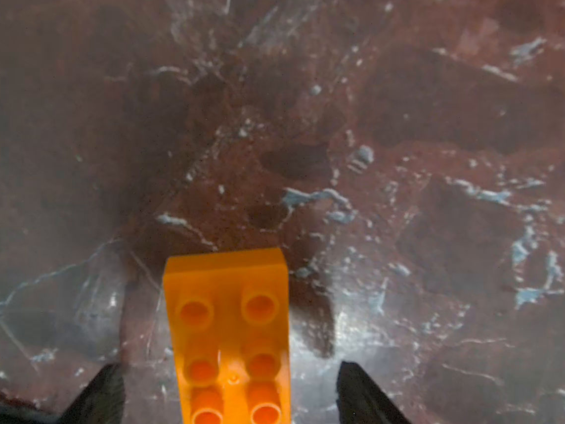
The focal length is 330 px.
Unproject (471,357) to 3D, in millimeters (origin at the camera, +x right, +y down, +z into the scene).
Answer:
(58, 43, 120)

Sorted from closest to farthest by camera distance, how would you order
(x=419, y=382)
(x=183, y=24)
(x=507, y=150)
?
(x=183, y=24), (x=507, y=150), (x=419, y=382)

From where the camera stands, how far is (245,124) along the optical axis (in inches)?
3.20

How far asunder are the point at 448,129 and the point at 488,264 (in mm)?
41

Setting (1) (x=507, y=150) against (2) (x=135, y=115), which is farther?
(1) (x=507, y=150)

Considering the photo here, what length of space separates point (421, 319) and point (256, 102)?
80 mm

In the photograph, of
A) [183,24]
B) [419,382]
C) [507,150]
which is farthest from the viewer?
[419,382]

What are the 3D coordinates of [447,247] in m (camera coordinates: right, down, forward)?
(0.045, 0.009, 0.104)

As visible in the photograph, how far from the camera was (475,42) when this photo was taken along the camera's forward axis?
0.09 m

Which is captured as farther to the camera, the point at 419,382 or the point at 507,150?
the point at 419,382

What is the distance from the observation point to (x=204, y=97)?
7.7 centimetres

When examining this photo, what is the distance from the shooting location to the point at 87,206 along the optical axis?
0.08m

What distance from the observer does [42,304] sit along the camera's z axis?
0.09m

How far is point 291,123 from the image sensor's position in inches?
3.28

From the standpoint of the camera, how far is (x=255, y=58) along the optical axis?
0.250 feet

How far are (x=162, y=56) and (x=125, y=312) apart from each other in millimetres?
67

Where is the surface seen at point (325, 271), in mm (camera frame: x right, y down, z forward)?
(11, 16, 100)

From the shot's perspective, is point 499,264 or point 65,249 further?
point 499,264

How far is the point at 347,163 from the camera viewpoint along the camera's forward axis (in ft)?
0.29

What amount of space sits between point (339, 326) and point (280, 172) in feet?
0.16

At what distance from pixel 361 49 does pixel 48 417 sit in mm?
136

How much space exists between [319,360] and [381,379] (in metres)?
0.02

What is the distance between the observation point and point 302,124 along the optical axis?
0.275ft
